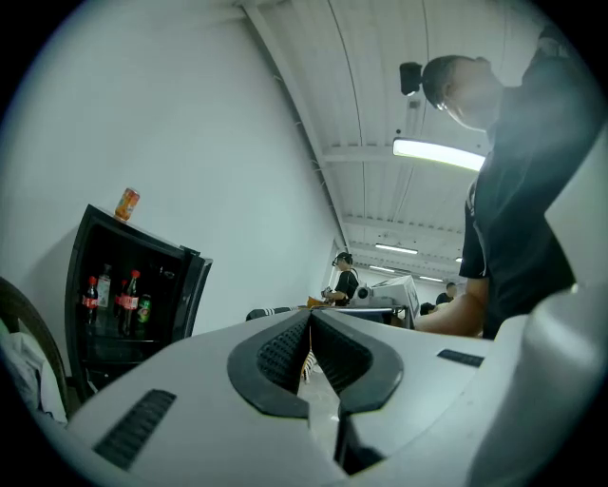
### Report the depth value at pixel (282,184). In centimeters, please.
143.0 centimeters.

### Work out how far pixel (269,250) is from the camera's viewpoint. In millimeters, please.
1422 millimeters.

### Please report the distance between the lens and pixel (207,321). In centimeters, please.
85.0 centimeters.

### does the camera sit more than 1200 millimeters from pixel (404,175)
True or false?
True.

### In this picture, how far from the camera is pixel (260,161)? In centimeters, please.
110.3 centimeters.

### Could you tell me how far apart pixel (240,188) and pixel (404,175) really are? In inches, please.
84.2 inches.

